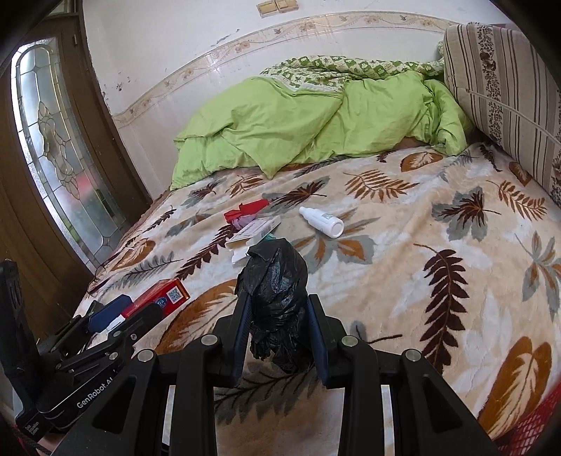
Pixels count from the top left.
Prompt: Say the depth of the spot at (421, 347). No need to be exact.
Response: 14 cm, roughly.

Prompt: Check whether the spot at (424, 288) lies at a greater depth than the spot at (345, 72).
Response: No

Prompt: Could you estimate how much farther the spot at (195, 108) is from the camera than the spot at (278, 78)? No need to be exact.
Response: It's 27 cm farther away.

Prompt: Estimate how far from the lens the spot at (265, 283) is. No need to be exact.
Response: Around 12 cm.

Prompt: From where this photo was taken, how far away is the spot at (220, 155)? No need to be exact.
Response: 63 cm from the camera.

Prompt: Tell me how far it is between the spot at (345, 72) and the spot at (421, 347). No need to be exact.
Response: It comes to 85 cm.

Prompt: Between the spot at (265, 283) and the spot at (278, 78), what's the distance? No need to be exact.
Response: Just about 75 cm.

